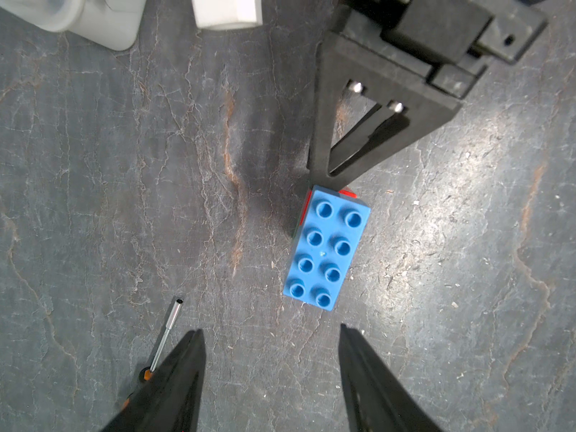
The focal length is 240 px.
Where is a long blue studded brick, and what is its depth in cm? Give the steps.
Pixel: (334, 219)
Edges: (303, 301), (343, 195)
Size in the image = sqrt((343 - 303)^2 + (301 - 195)^2) = 113 px
Real size: about 6.4 cm
Distance from the camera = focal length * real size / size in the image = 240 * 6.4 / 113 = 13.6 cm
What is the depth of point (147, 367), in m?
0.298
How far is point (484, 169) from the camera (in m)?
0.202
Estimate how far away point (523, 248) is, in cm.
20.9
